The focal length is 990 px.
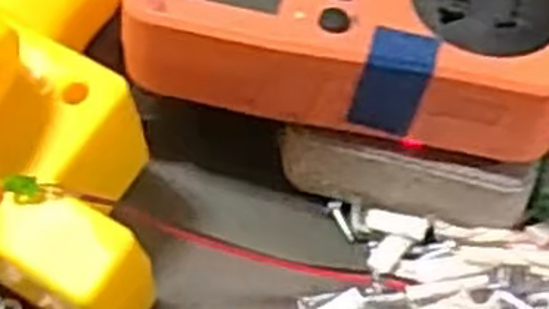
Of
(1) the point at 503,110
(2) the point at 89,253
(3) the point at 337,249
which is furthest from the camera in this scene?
(3) the point at 337,249

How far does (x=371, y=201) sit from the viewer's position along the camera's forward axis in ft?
0.993

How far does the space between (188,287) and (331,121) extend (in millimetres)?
64

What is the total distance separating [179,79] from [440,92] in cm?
7.2

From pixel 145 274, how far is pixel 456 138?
3.72 inches

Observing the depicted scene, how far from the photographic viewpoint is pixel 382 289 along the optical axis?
0.946ft

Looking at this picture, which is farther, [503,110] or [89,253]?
[503,110]

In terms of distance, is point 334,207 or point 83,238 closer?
point 83,238

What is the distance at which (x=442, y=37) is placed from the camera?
0.882 ft

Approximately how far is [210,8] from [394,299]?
98 millimetres

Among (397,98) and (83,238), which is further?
(397,98)

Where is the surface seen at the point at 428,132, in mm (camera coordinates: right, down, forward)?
(43, -6, 281)

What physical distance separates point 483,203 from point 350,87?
0.056m

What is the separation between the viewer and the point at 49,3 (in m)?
0.294

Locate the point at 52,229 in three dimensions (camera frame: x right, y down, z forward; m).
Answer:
(-0.056, 0.019, 0.247)

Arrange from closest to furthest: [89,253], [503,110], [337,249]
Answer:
[89,253] < [503,110] < [337,249]

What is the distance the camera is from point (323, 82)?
272mm

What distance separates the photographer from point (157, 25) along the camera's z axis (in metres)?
0.269

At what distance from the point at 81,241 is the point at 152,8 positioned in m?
0.068

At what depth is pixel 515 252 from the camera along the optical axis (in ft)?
0.969

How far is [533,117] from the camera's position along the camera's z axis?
0.268m

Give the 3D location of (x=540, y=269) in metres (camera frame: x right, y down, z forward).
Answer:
(0.078, 0.034, 0.295)

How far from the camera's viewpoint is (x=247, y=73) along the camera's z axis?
0.899ft
